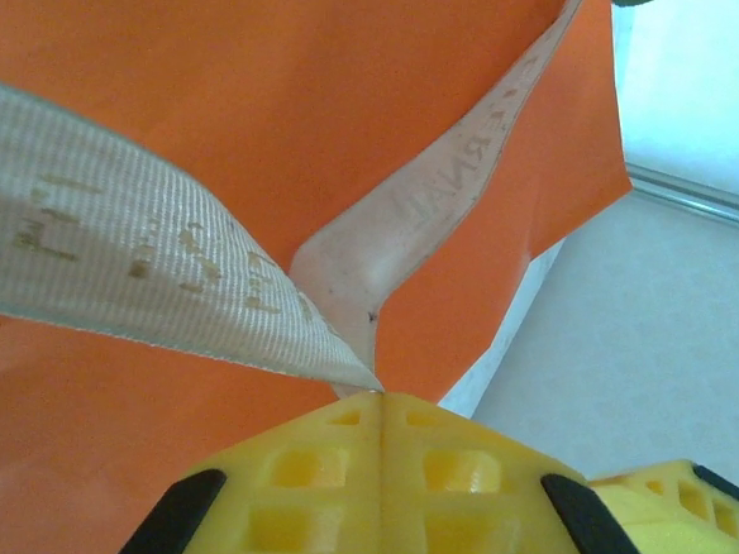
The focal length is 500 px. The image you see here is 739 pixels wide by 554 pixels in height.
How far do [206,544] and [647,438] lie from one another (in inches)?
29.60

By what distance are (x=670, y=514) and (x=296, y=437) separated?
0.450ft

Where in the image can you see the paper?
[291,77]

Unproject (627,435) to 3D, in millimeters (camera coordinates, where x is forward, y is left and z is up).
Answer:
(673, -353, -218)

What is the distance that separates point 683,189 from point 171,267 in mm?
830

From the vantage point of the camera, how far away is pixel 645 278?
728mm

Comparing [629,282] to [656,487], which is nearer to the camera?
[656,487]

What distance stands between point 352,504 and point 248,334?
0.047 m

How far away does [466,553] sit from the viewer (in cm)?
6.1

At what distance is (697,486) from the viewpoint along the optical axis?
161 mm

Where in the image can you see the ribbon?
[139, 254]

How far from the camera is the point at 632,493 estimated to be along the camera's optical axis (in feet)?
0.498

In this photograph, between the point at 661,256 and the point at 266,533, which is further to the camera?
the point at 661,256

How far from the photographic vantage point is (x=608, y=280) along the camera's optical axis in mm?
745

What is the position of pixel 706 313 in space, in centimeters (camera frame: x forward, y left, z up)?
(68.7, -47.7, -5.1)

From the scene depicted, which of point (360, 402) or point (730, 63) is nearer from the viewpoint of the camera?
point (360, 402)

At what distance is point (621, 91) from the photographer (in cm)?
63.9

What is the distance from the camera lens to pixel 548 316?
755 millimetres

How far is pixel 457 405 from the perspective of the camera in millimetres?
598
